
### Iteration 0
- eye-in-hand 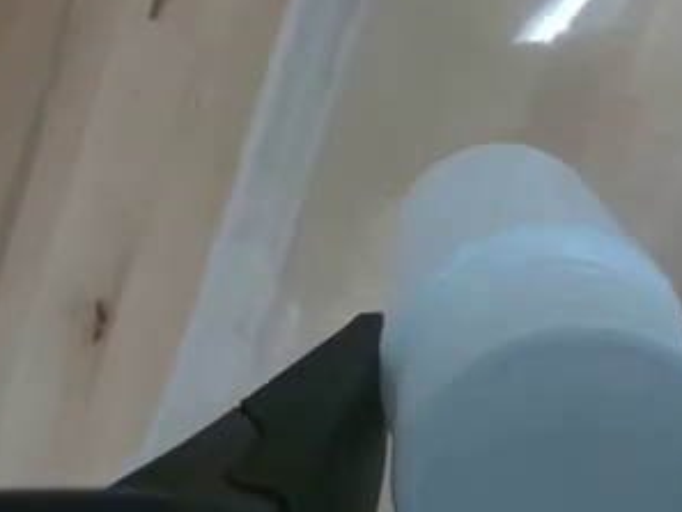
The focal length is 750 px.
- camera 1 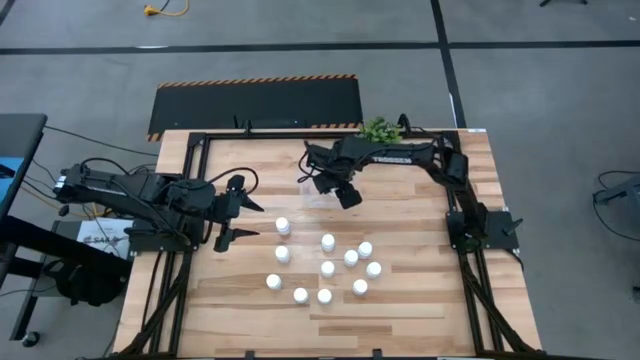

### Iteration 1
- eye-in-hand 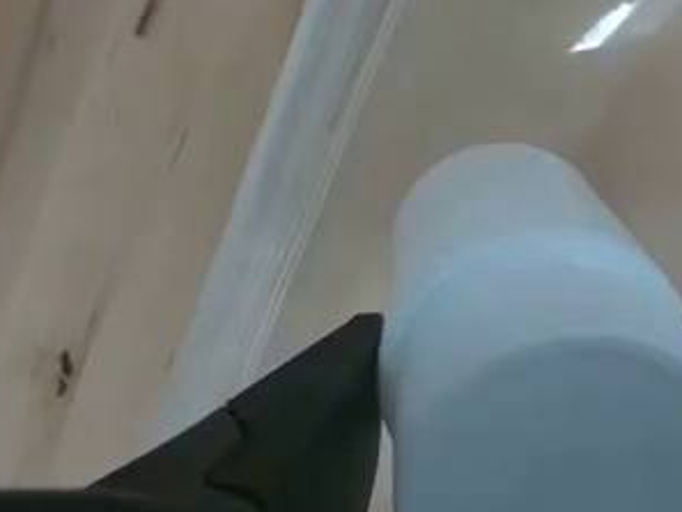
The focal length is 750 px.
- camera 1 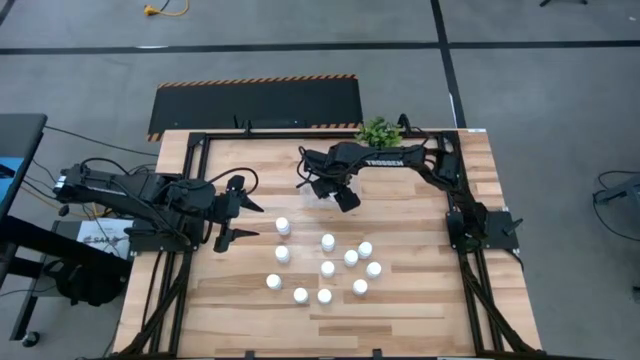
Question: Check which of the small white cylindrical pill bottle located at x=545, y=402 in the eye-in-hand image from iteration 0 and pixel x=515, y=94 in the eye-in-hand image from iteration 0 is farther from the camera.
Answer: pixel x=515, y=94 in the eye-in-hand image from iteration 0

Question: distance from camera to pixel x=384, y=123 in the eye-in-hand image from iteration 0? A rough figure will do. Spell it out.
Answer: sixteen centimetres

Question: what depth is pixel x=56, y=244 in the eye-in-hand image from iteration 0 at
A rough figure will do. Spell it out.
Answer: eighteen centimetres

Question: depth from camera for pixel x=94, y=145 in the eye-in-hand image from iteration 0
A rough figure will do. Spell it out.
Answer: seventeen centimetres

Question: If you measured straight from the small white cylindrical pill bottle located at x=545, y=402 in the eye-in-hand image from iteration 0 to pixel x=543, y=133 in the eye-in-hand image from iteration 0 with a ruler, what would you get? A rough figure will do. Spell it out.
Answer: ten centimetres

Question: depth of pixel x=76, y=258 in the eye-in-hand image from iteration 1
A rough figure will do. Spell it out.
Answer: fifteen centimetres

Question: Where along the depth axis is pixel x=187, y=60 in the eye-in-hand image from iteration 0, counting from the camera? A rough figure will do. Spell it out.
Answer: sixteen centimetres

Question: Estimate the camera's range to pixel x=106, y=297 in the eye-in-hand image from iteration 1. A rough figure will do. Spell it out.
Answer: fifteen centimetres

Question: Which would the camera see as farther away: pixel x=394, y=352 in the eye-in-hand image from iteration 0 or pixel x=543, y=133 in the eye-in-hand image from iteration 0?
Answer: pixel x=543, y=133 in the eye-in-hand image from iteration 0

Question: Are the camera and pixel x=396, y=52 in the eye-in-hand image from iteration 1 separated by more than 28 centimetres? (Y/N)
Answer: N

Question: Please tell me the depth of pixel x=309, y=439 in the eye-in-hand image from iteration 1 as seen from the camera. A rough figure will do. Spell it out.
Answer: seven centimetres

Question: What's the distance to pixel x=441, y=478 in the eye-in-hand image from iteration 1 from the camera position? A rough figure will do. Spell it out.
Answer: eight centimetres

